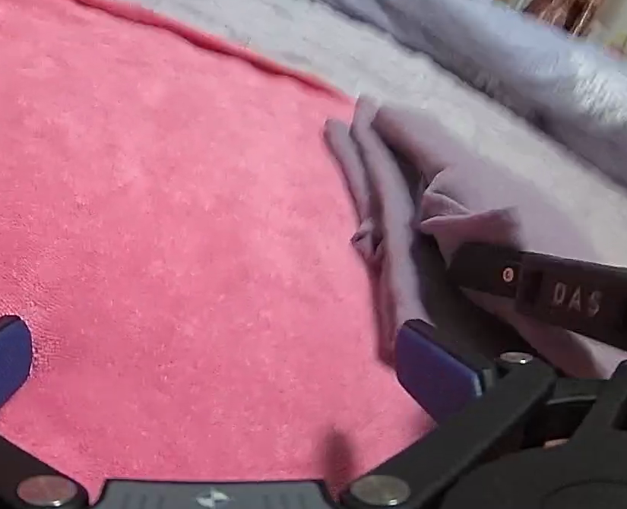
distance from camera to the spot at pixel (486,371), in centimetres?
10.7
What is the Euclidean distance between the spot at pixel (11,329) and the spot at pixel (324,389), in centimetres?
10.3
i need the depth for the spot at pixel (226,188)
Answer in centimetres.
26.1
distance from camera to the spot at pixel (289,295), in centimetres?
21.9
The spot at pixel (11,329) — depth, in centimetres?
11.9
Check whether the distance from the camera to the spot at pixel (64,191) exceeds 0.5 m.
No.
